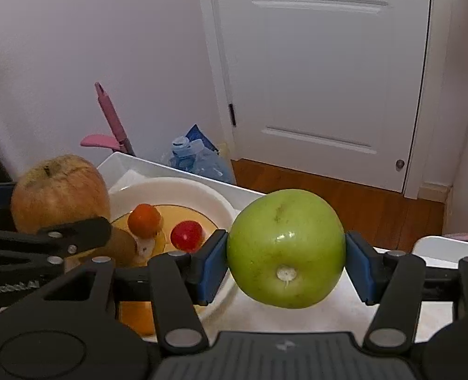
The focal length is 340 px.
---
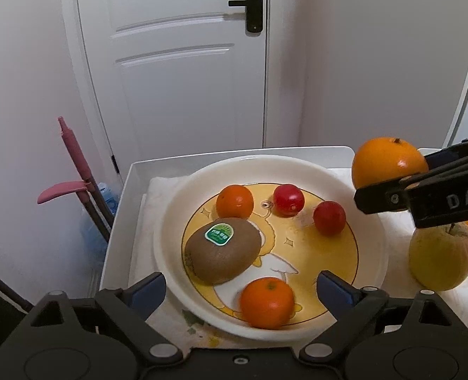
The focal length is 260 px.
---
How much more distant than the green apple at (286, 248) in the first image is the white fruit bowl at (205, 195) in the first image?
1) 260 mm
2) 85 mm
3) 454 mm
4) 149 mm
1)

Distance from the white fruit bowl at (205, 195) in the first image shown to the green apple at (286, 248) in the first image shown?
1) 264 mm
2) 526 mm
1)

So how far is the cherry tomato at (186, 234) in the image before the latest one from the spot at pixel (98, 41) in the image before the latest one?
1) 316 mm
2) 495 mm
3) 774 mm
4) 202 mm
3)

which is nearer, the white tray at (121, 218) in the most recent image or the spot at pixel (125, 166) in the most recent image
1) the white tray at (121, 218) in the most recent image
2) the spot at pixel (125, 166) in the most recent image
1)

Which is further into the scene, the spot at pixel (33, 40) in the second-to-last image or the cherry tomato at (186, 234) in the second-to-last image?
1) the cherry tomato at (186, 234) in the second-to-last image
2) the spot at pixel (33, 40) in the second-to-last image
2)

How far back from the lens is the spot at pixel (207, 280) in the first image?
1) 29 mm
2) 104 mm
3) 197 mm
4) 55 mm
2)

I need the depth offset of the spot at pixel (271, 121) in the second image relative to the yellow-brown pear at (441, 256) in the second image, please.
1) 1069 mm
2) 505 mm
1)

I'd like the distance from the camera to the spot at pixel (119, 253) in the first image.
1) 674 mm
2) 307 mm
2)

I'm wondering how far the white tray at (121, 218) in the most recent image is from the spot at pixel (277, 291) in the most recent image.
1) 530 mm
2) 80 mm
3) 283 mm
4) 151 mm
4)

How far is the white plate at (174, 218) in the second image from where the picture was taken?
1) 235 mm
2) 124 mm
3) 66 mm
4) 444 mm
1)

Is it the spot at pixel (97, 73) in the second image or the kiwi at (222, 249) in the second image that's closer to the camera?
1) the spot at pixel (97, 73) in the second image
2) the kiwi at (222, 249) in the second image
2)

